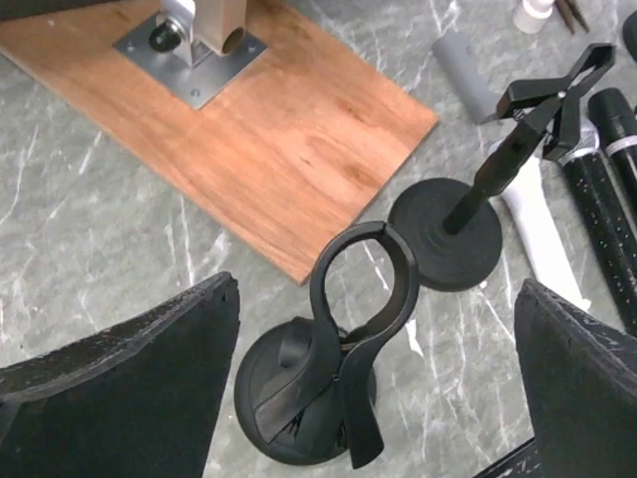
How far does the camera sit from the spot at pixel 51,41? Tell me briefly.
Seen from the camera, the spot at pixel 51,41 lies at a depth of 51.3 centimeters.
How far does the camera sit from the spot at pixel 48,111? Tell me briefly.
Seen from the camera, the spot at pixel 48,111 lies at a depth of 50.2 centimeters.
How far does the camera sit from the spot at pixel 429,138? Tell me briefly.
Seen from the camera, the spot at pixel 429,138 lies at a depth of 54.0 centimeters.
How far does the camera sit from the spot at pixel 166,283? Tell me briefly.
Seen from the camera, the spot at pixel 166,283 lies at a depth of 46.1 centimeters.
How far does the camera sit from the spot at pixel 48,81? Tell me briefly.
Seen from the camera, the spot at pixel 48,81 lies at a depth of 50.0 centimeters.
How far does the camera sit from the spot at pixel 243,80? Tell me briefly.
Seen from the camera, the spot at pixel 243,80 lies at a depth of 52.1 centimeters.
